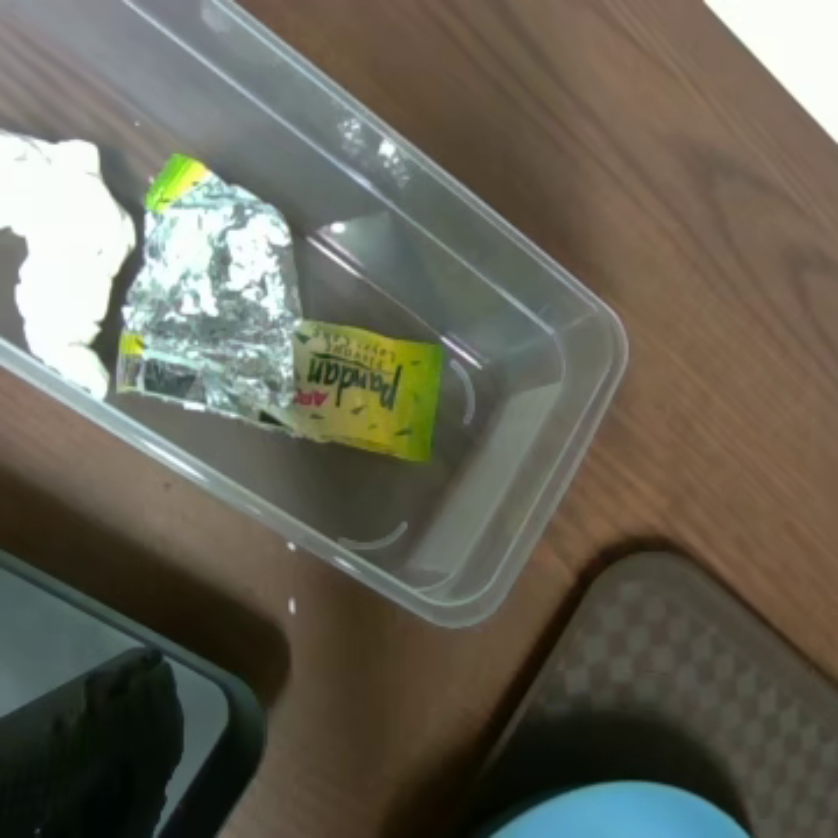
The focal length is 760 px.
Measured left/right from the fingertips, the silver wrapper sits 0.121 m to the left.
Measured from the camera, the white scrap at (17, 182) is 0.271 m away.
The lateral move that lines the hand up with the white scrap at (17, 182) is 0.183 m to the left.
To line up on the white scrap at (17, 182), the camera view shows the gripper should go up.
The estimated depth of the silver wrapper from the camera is 0.297 m.
